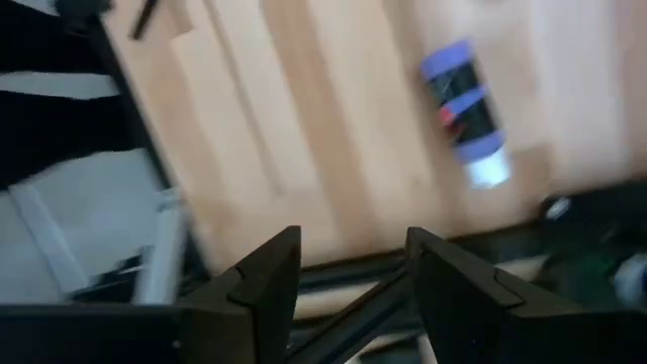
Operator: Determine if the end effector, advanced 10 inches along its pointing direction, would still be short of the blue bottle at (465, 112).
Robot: nope
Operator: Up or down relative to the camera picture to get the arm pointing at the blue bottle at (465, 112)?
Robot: up
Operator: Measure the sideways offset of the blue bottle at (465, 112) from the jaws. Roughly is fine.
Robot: right 3 inches
